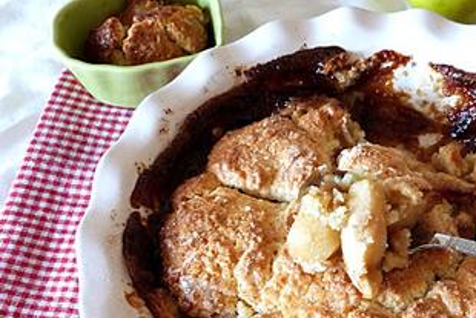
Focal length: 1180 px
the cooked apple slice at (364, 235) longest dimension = 55 mm
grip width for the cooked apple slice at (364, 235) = 21 mm
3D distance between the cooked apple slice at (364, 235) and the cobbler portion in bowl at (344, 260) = 22 mm
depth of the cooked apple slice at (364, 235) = 560 mm
